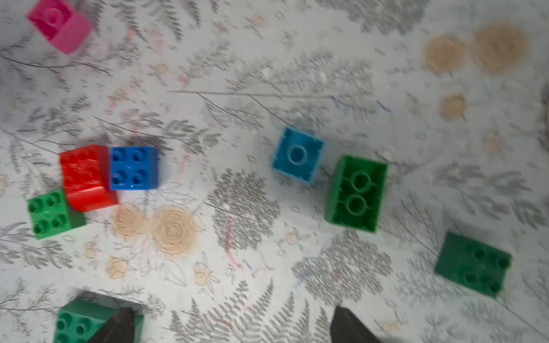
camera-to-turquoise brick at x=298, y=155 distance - 19 cm
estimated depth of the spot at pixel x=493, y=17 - 23 cm
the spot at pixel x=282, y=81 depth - 22 cm
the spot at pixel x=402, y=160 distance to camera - 22 cm
